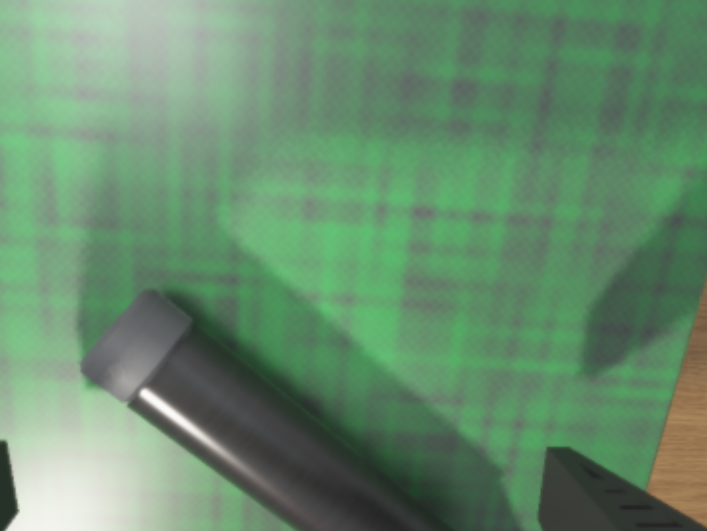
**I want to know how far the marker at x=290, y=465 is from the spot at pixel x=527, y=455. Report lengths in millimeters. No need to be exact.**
51mm.

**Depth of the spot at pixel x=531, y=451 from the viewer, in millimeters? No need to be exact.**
114mm.

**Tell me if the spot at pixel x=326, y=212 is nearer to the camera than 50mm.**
No.

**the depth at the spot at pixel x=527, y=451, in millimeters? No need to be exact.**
114mm.

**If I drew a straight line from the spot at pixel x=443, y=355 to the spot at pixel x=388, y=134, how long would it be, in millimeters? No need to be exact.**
42mm.

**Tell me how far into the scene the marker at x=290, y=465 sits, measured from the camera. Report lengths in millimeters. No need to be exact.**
93mm.

